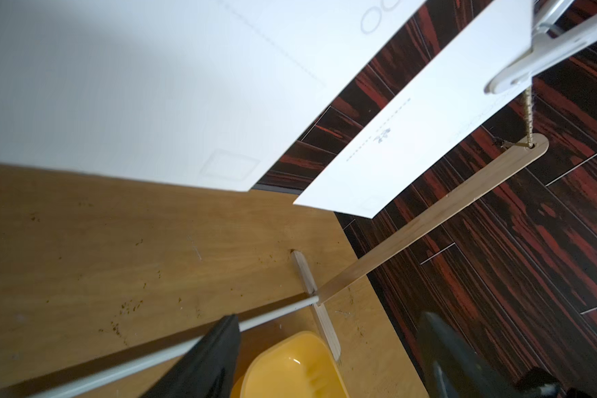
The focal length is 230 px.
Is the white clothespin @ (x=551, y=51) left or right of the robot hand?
Right

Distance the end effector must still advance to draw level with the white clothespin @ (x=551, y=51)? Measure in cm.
7.3cm

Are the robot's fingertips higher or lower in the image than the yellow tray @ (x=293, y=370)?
Higher

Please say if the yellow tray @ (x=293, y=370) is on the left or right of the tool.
Left

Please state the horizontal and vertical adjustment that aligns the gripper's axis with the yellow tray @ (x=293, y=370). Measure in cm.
Left: 5.2cm and down: 31.5cm

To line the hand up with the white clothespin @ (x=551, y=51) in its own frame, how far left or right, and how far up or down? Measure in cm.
Right: 11.5cm and up: 9.8cm

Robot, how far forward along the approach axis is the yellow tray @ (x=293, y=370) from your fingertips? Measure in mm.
150mm

